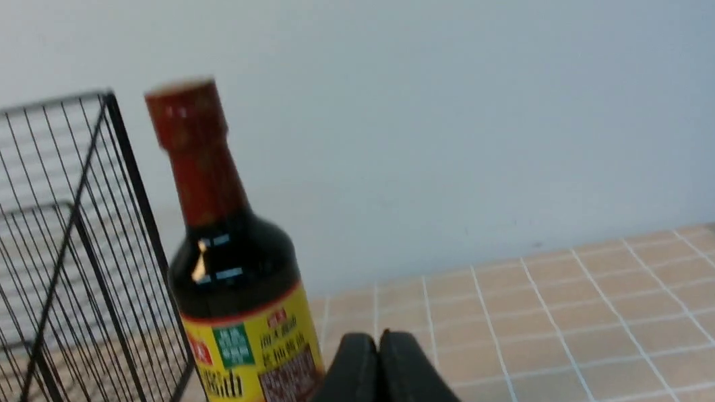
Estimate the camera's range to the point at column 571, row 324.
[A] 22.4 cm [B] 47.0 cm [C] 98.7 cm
B
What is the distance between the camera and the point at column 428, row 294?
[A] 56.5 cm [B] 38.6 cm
A
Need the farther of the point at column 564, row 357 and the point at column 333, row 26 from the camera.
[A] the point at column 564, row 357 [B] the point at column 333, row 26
B
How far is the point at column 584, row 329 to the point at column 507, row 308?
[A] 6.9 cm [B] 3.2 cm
A
